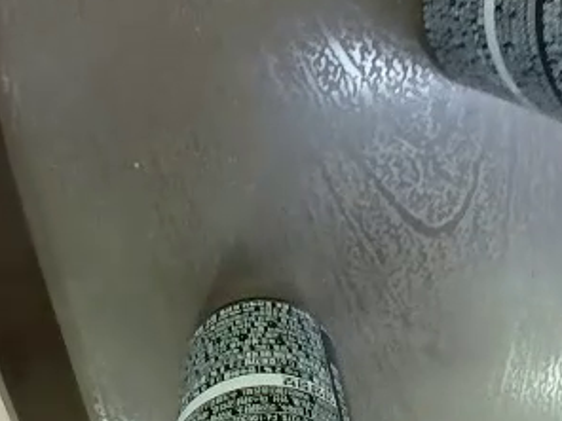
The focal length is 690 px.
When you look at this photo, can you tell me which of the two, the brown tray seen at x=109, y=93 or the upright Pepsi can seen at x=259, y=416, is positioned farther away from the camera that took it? The brown tray.
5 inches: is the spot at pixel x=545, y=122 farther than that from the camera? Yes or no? Yes.
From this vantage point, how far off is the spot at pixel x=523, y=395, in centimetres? Roughly 25.3 centimetres.
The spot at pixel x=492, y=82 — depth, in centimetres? Roughly 16.6 centimetres.
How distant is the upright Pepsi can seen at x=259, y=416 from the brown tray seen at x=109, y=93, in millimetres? Roughly 112 millimetres.
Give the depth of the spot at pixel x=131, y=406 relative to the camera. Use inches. Roughly 9.4 inches.
